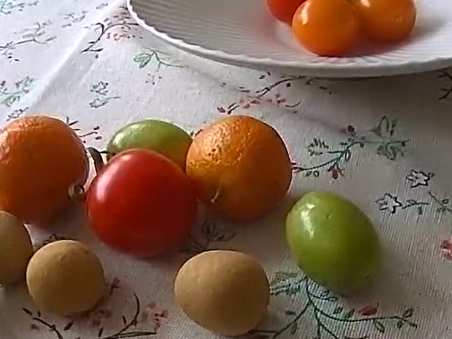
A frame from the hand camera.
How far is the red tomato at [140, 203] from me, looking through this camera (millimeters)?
Around 183 mm
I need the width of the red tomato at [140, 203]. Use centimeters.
Around 3.6 cm
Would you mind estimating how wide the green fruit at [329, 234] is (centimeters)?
Around 3.3 cm
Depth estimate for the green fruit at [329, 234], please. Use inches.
Around 6.5 in
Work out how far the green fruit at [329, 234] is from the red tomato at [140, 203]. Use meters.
Around 0.060 m
